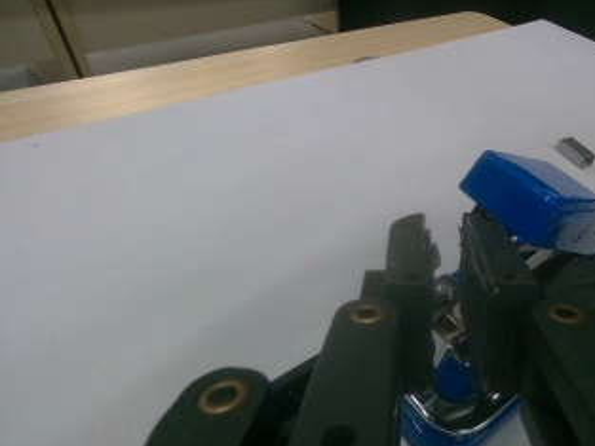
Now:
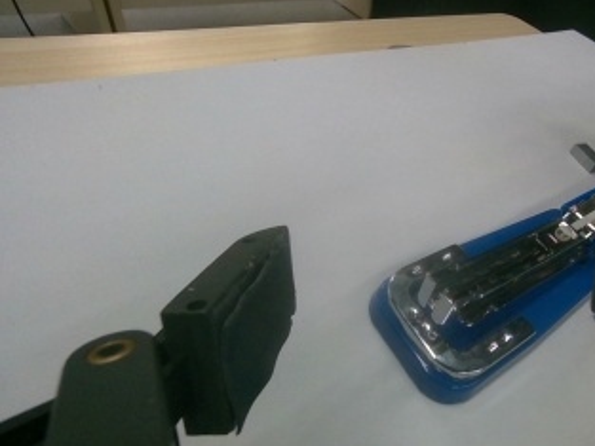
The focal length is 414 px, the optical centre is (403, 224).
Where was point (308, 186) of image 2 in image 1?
[275, 226]
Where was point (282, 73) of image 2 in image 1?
[239, 103]
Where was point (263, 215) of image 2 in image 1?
[225, 266]
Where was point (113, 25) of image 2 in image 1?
[79, 71]
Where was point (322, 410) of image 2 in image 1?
out of view
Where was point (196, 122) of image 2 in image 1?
[146, 169]
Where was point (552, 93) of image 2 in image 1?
[529, 88]
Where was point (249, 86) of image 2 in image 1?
[204, 122]
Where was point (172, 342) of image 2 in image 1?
on the gripper
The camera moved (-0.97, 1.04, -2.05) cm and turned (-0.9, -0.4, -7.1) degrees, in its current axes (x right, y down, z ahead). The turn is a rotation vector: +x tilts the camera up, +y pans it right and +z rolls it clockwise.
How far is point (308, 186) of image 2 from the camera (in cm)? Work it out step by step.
Same point in image 1: (275, 226)
Lens distortion: small
With the camera's turn undone = (275, 226) rotated by (0.9, 0.4, 7.1) degrees = (279, 204)
Shift in x = 279 - 308 = -29 px
Pixels from centre = 279 - 403 = -124 px
Depth = (focal length · move right - pixels from centre · move ahead) / shift = (414 · (-0.97) - (-124) · (-2.05)) / (-29) = (-401.58 - 254.2) / (-29) = -655.78 / (-29) = 22.6 cm
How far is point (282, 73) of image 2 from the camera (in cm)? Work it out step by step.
Same point in image 1: (239, 103)
Lens distortion: small
With the camera's turn undone = (239, 103) rotated by (0.9, 0.4, 7.1) degrees = (258, 77)
Shift in x = 258 - 282 = -24 px
Pixels from centre = 258 - 403 = -145 px
Depth = (focal length · move right - pixels from centre · move ahead) / shift = (414 · (-0.97) - (-145) · (-2.05)) / (-24) = (-401.58 - 297.25) / (-24) = -698.83 / (-24) = 29.1 cm
